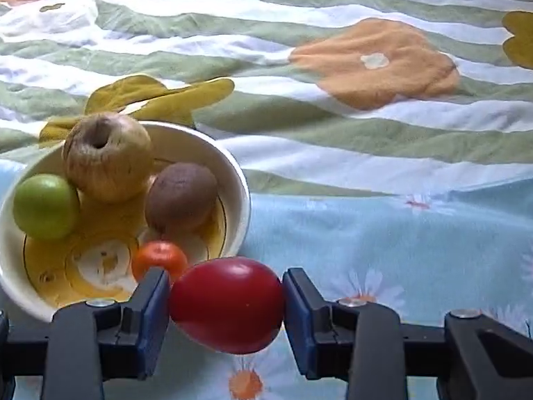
Query: Which is the closer of the two, the brown kiwi at (181, 197) or the red pear-shaped fruit at (228, 304)?
Result: the red pear-shaped fruit
Query: How far off is the cream bowl at (237, 175) from the blue daisy cloth at (424, 259)? [m]
Result: approximately 0.155 metres
Query: Any idea how wide the wrinkled yellow apple at (108, 158) is? [m]
Result: approximately 0.074 metres
Query: Give me the depth of the blue daisy cloth at (424, 259). [m]
Result: approximately 0.359 metres
Query: Taking depth into account, what's the distance between the brown kiwi at (181, 197) and the green fruit at (46, 206)? [m]
Result: approximately 0.102 metres
Query: Estimate the distance from the camera to the wrinkled yellow apple at (108, 158). [m]
Result: approximately 0.379 metres
